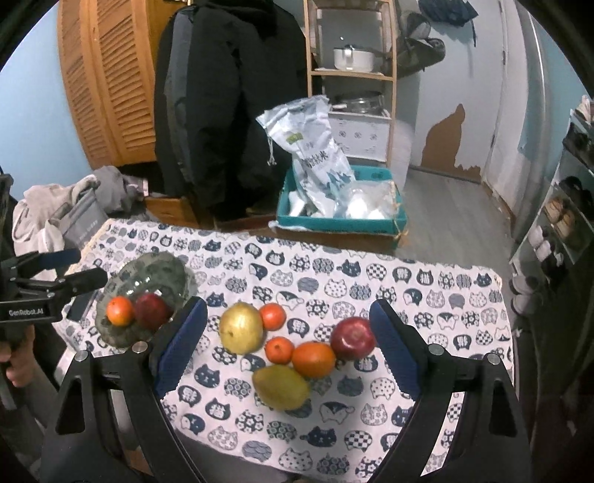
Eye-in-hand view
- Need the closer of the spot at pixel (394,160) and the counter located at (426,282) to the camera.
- The counter located at (426,282)
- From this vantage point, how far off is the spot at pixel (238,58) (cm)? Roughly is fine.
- Roughly 50 cm
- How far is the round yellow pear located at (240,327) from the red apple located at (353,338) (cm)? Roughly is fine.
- Roughly 16 cm
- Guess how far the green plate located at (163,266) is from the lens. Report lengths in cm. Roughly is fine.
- Roughly 49 cm
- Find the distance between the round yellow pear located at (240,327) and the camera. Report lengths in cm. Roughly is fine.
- Roughly 30 cm
